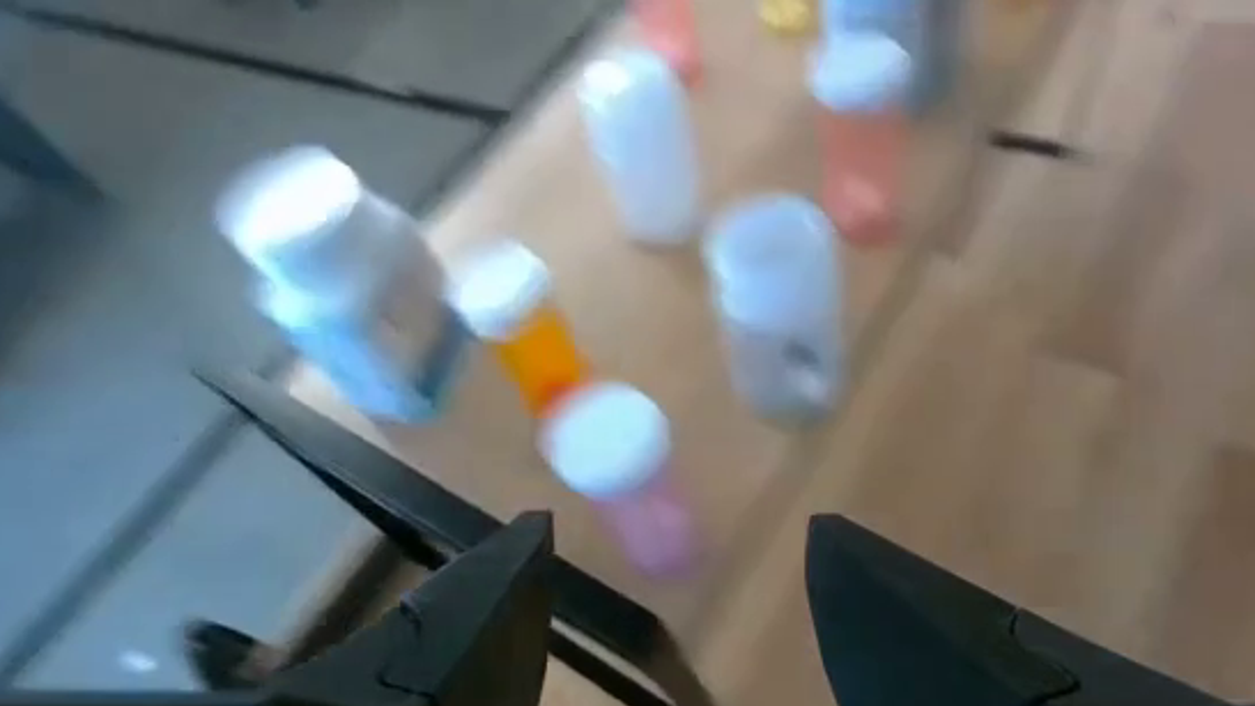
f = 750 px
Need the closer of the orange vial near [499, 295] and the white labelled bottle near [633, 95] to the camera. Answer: The orange vial
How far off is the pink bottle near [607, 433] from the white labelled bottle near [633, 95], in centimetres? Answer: Approx. 12.9 centimeters
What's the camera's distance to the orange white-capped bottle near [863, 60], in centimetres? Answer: Approx. 21.9 centimeters
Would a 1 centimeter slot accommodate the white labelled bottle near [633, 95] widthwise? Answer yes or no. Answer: No
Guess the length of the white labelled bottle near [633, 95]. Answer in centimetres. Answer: Approx. 6.8 centimeters
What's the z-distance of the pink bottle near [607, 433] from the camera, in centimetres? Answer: Approx. 16.7 centimeters
